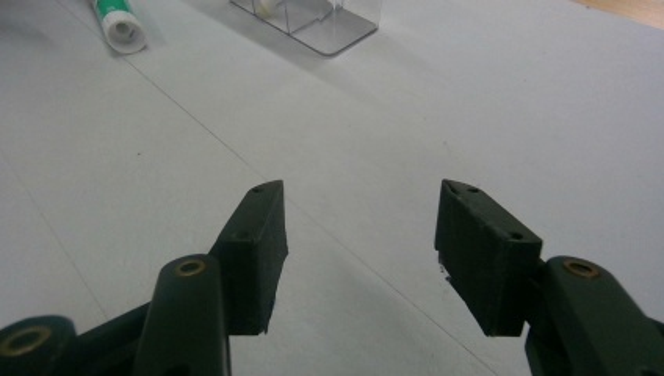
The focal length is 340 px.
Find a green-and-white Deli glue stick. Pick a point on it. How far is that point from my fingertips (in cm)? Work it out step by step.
Where the fingertips would meet: pixel (358, 207), depth ≈ 11.2 cm
Green-and-white Deli glue stick: pixel (121, 25), depth ≈ 23.6 cm
Ahead = object depth - fingertip depth = 23.6 - 11.2 = 12.4 cm
Right of the fingertips ≈ -15.6 cm
Down from the fingertips ≈ -11.9 cm
Straight-line distance = √(ahead² + right² + down²) = √(12.4² + (-15.6)² + (-11.9)²) = 23.2 cm
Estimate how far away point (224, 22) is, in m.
0.271
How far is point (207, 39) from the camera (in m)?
0.258
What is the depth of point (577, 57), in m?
0.242
